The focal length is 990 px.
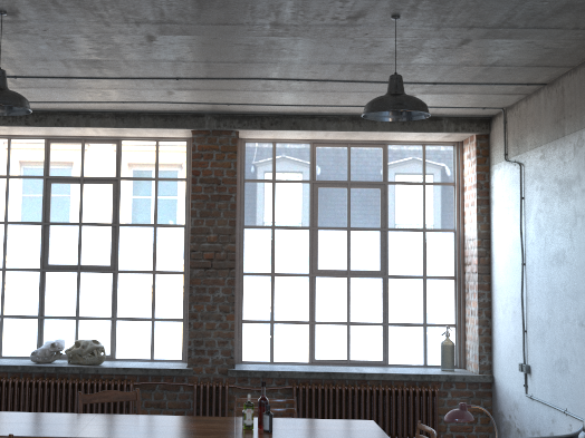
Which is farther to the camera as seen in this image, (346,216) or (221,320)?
(346,216)

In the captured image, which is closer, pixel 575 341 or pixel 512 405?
pixel 575 341

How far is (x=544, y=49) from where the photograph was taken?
334 inches

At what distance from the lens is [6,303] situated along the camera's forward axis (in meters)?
12.5

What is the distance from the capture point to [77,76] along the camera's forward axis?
9.66 metres

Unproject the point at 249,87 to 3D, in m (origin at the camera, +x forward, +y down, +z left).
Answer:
(10.24, -1.37, 0.45)

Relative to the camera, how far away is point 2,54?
341 inches

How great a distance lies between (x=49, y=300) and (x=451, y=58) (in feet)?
20.9

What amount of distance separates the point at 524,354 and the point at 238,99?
4.08 metres

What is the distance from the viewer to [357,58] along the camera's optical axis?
8834 mm

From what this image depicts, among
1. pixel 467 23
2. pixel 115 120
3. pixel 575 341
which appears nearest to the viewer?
pixel 467 23

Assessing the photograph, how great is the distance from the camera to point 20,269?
41.2 ft

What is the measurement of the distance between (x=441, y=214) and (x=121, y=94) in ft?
15.1

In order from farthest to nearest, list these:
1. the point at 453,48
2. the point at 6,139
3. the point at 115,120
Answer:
the point at 6,139 → the point at 115,120 → the point at 453,48

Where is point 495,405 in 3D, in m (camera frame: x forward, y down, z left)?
(11.94, 2.16, -2.34)

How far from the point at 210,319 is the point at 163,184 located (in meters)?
1.97

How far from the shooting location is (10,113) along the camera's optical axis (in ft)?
24.3

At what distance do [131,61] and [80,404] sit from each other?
3.12 m

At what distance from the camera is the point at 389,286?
12844mm

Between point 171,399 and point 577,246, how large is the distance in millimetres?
5176

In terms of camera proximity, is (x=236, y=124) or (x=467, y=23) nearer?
(x=467, y=23)

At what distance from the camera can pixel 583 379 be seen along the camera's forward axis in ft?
29.5

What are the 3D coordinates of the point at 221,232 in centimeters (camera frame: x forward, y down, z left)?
(1198, 16, 86)
